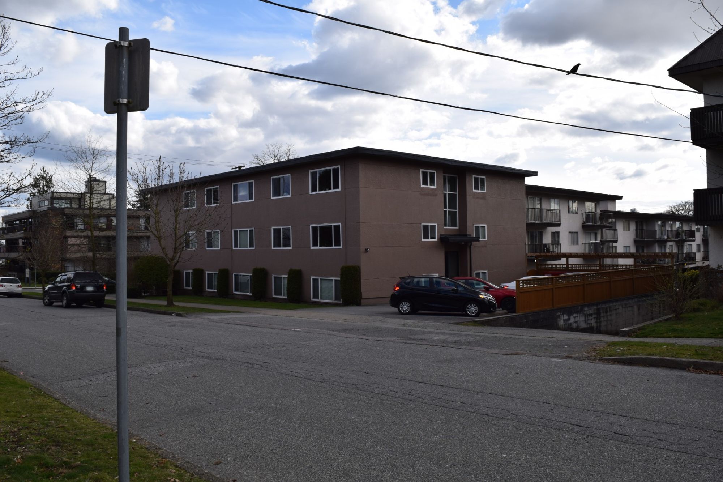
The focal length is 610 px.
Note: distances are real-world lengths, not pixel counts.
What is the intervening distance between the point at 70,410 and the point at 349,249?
22.3 m

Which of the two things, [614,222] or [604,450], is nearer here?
[604,450]

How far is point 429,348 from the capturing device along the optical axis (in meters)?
13.5

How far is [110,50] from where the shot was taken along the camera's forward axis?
4.20 m

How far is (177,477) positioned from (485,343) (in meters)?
10.1

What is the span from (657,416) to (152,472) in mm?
5720

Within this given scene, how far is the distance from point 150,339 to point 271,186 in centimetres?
2044

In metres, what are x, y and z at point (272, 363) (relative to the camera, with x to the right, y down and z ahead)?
(-1.70, 2.36, 11.66)

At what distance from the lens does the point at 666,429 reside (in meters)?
6.75

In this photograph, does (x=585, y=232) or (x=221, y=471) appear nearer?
(x=221, y=471)

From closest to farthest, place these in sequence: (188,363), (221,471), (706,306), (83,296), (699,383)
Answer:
1. (221,471)
2. (699,383)
3. (188,363)
4. (706,306)
5. (83,296)

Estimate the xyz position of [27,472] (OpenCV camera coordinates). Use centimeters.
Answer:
(-302, 209, 550)

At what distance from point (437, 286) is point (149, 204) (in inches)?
620

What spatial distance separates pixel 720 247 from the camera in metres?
27.0

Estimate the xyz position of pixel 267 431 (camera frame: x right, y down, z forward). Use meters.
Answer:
(-1.10, 2.24, 7.13)

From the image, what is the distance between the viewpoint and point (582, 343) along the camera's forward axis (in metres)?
14.2

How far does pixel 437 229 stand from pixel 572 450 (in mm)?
27720

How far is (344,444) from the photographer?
6.55 meters

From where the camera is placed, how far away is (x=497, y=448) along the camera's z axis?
246 inches

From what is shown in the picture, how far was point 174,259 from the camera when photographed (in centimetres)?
3334

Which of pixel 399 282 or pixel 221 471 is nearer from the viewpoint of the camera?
pixel 221 471

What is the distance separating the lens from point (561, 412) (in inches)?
299

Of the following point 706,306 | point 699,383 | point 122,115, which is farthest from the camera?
point 706,306
